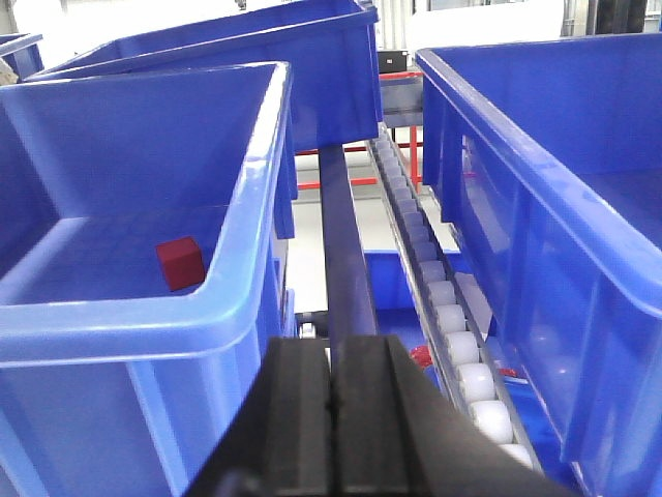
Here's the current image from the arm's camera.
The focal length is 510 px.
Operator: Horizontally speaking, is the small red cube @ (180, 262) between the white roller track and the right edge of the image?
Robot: no
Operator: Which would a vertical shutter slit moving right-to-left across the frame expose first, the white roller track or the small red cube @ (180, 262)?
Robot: the white roller track
